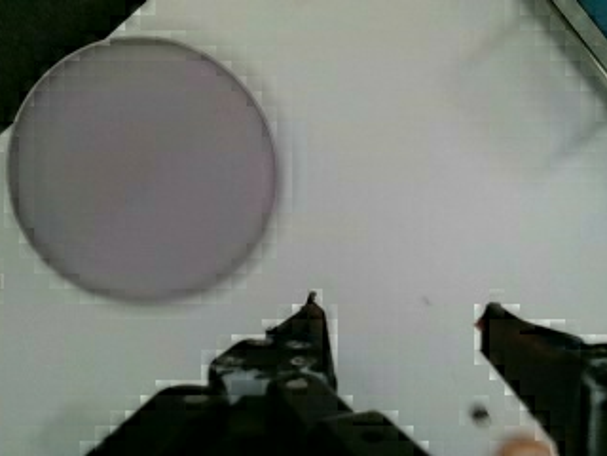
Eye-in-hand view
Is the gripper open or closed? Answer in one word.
Open
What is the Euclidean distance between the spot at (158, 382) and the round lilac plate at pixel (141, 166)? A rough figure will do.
Just about 19 cm.
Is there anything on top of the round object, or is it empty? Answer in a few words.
It is empty.
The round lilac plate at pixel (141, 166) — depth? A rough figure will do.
That's 50 cm.
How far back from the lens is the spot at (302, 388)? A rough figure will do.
I'd say 11 cm.
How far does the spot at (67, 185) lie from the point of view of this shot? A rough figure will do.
Somewhere near 49 cm.
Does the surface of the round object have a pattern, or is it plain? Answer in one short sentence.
Its surface is plain, with no clear pattern.
